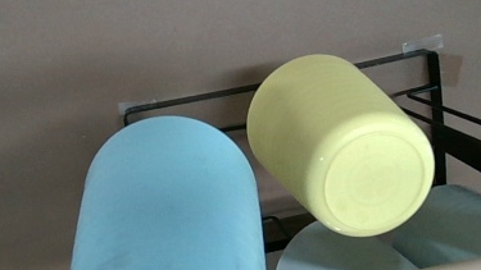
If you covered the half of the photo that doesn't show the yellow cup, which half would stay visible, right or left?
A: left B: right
B

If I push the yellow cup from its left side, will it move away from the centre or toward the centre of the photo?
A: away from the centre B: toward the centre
A

